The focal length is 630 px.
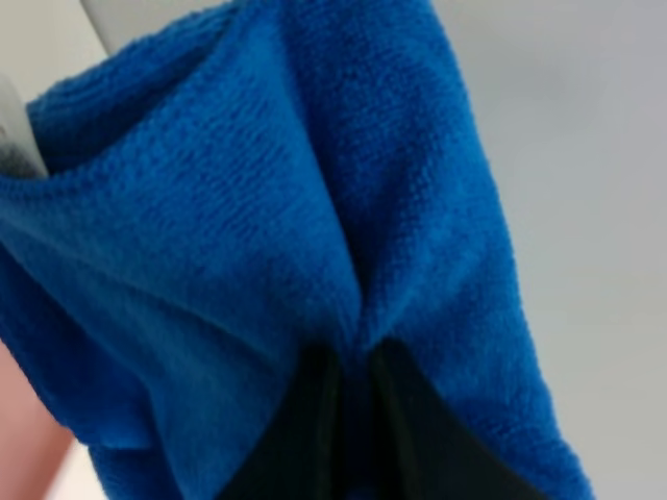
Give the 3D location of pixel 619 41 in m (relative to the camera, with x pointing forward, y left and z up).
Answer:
(0.254, -0.115, 0.085)

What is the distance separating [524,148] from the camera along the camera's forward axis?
11.46 inches

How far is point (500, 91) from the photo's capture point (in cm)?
28.0

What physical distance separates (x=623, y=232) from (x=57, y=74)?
271mm

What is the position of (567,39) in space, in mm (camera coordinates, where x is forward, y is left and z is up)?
(259, -96, 88)

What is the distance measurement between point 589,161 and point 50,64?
24.5cm

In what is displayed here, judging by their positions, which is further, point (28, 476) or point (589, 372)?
point (589, 372)

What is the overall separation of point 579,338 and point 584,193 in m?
0.09

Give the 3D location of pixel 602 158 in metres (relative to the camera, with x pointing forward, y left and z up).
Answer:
(0.284, -0.122, 0.043)

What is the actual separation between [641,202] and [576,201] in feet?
0.09

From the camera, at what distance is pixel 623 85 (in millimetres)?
262

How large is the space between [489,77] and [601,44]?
0.05 m

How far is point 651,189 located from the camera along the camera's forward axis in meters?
0.28

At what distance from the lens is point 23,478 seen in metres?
0.25

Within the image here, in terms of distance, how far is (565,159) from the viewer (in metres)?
0.29

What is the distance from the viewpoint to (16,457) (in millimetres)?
249

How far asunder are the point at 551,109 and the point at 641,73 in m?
0.04

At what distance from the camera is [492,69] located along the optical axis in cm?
27.6

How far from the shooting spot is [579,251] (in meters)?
0.31
